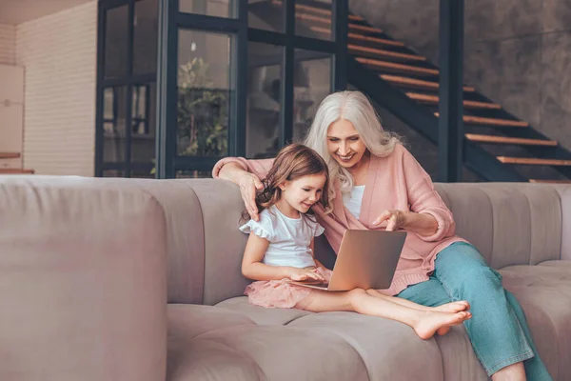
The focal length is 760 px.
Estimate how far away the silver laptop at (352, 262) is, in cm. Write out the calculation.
Opposite edges: (291, 283), (391, 283)
Physical size ≈ 29.7 cm
Apparent size = 391 - 291 = 100 px
Depth = focal length · physical size / apparent size = 760 · 29.7 / 100 = 225.7 cm
